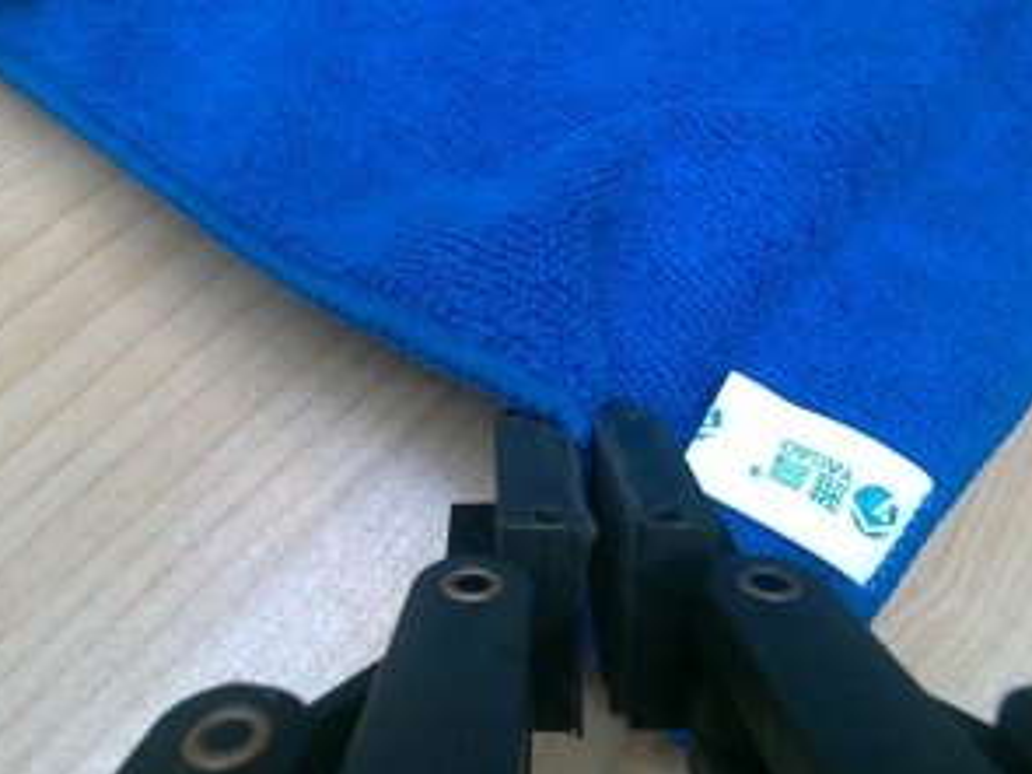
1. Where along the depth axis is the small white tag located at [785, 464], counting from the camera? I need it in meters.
Approximately 0.103 meters.
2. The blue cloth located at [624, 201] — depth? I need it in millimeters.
Estimated at 118 millimeters.
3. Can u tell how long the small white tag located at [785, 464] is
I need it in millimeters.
29 millimeters.
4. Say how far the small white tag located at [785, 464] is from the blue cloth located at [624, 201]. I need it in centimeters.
Approximately 4.7 centimeters.
